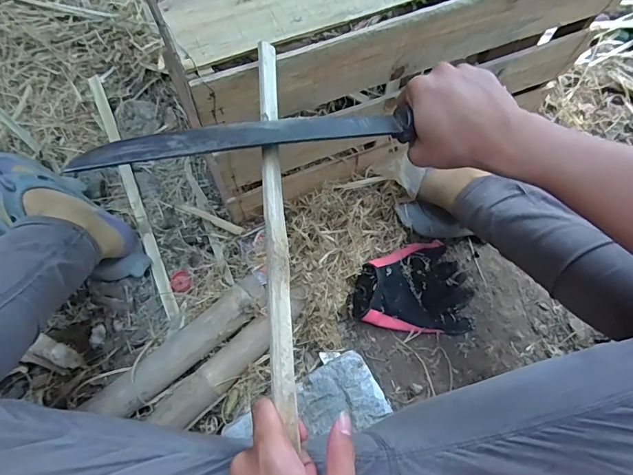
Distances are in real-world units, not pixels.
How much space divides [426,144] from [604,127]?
65.7 cm

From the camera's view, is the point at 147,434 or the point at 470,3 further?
the point at 470,3

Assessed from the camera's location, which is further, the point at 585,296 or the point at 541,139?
the point at 585,296

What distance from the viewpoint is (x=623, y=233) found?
12.54 inches

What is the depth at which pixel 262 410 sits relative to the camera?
299mm

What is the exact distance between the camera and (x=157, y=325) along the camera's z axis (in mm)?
676

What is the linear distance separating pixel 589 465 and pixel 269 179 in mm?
355

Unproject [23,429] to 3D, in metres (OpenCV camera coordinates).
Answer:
(-0.194, 0.128, 0.281)

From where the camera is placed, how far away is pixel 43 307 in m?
0.463

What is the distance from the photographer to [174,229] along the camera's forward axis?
0.724 meters

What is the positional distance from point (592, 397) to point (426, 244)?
0.328m

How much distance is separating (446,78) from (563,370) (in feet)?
1.002

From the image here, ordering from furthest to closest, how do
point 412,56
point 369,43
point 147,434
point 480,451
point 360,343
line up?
1. point 360,343
2. point 412,56
3. point 369,43
4. point 480,451
5. point 147,434

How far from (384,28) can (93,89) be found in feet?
1.930

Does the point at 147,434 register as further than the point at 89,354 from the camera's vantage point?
No

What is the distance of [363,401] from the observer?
0.513 m

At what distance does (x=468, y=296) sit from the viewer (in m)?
0.670

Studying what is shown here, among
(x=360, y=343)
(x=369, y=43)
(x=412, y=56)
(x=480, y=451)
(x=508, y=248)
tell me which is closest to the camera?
(x=480, y=451)

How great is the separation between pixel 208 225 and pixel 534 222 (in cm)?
48.9

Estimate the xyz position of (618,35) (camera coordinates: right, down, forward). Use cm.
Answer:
(63.9, -42.8, 89.6)

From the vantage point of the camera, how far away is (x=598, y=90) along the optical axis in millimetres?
831

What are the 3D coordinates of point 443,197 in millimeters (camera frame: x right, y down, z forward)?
(185, -58, 618)

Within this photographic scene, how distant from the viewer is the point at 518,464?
347 mm
